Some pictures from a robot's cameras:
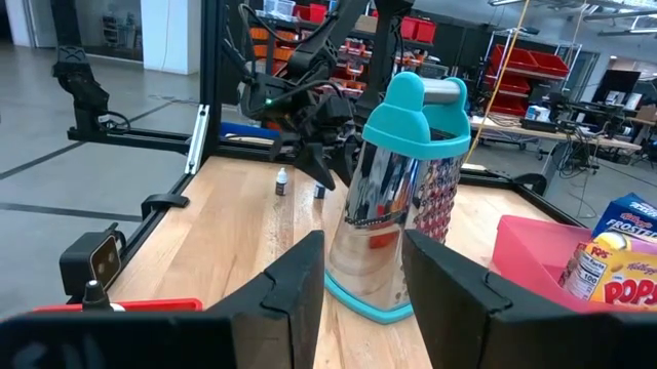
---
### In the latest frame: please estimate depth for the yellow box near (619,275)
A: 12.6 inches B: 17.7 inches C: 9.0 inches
A

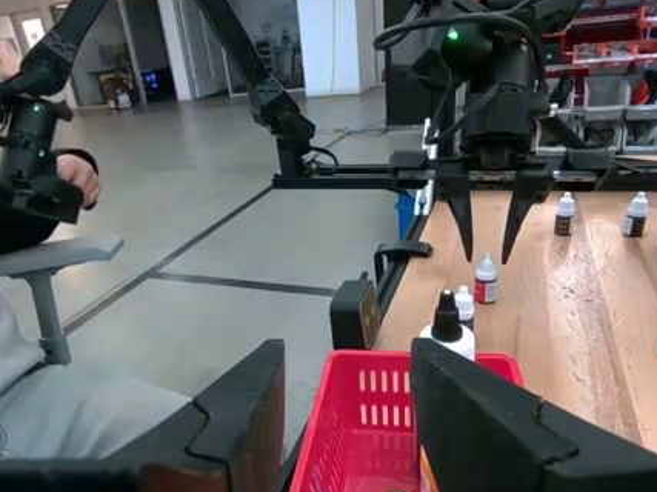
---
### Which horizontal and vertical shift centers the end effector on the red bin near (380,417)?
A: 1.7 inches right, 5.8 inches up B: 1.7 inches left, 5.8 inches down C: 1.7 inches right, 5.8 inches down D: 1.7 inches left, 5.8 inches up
C

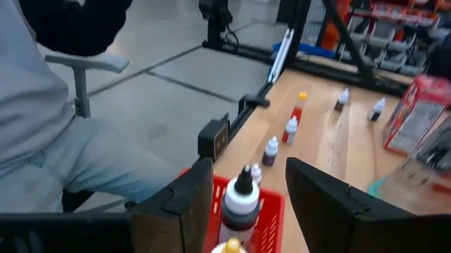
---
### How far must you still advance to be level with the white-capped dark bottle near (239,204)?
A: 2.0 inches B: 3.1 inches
A

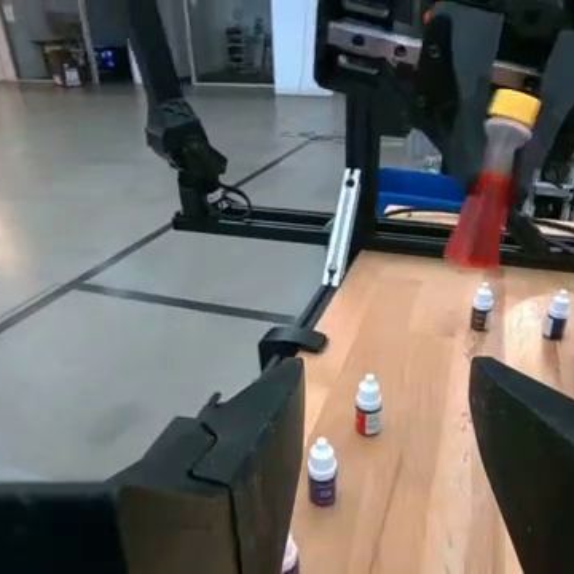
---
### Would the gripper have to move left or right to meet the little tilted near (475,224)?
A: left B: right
B

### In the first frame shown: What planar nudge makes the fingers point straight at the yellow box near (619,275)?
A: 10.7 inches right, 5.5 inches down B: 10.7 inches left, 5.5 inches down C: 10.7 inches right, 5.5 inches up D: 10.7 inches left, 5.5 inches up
A

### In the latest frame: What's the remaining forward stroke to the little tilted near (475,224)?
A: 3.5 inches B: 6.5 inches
A

